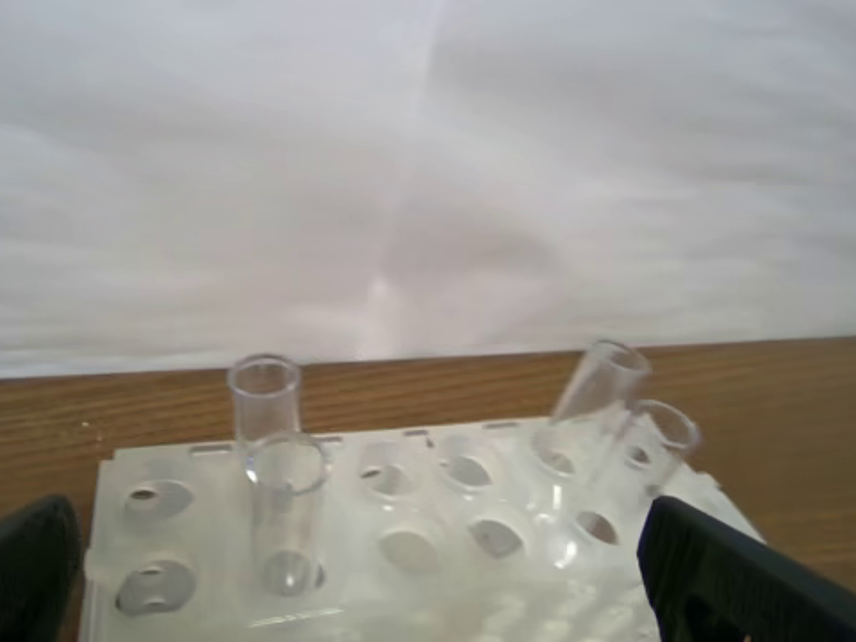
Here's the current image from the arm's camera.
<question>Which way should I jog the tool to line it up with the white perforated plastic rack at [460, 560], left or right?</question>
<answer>right</answer>
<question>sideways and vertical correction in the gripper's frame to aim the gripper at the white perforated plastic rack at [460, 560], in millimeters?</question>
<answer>27 right and 57 down</answer>
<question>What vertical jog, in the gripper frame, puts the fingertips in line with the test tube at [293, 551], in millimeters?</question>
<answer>45 down</answer>
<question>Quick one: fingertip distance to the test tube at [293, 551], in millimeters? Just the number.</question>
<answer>61</answer>
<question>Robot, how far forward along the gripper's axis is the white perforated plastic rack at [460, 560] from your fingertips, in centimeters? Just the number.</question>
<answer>4.6</answer>
